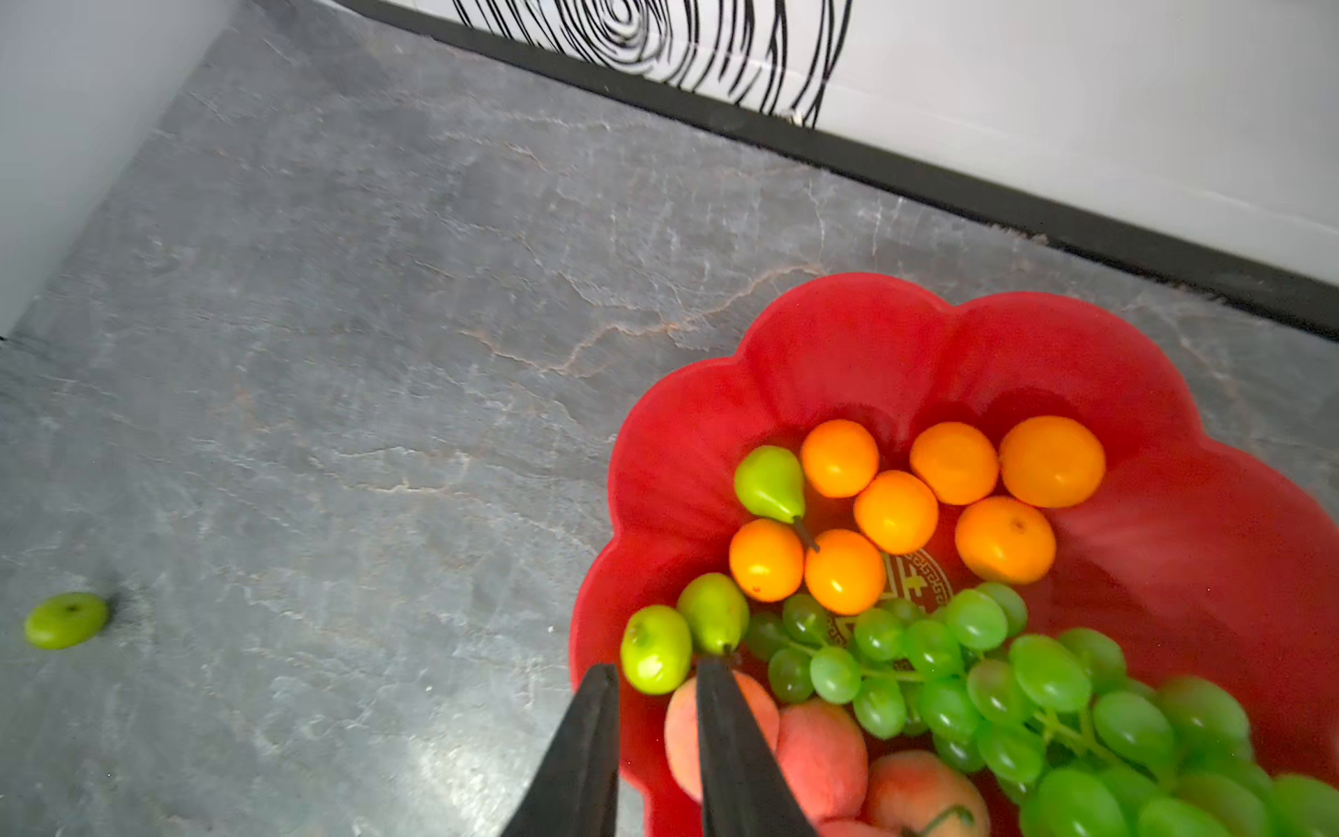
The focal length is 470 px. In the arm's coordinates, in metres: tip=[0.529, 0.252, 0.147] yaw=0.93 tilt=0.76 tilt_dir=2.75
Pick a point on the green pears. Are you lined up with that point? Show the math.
Green pears: at (713, 612)
Spot straight below the gripper: (707, 616)
Gap right in the image ≈ 0.003 m
Gap up in the image ≈ 0.001 m
Image right, in the arm's axes = (cos(yaw), sin(yaw)) = (cos(0.93), sin(0.93)) = (0.598, 0.802)
Image up, in the arm's axes = (-sin(yaw), cos(yaw)) = (-0.802, 0.598)
Move = gap right × image right + gap up × image up = 0.003 × (0.598, 0.802) + 0.001 × (-0.802, 0.598) = (0.001, 0.003) m
Goal = tip + move = (0.529, 0.252) + (0.001, 0.003) = (0.530, 0.255) m
Length of the move = √(0.001² + 0.003²) = 0.003 m
Lined up (within 0.02 m)? 0.003 < 0.02, so yes
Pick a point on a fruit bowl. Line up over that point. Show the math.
Fruit bowl: at (653, 434)
Spot straight below the gripper: (707, 616)
Gap right in the image ≈ -0.021 m
Gap up in the image ≈ 0.070 m
Image right, in the arm's axes = (cos(yaw), sin(yaw)) = (cos(0.93), sin(0.93)) = (0.598, 0.802)
Image up, in the arm's axes = (-sin(yaw), cos(yaw)) = (-0.802, 0.598)
Move = gap right × image right + gap up × image up = -0.021 × (0.598, 0.802) + 0.070 × (-0.802, 0.598) = (-0.069, 0.025) m
Goal = tip + move = (0.529, 0.252) + (-0.069, 0.025) = (0.460, 0.277) m
Length of the move = √((-0.069)² + 0.025²) = 0.073 m
Already lined up (within 0.02 m)? 0.073 ≥ 0.02, so no
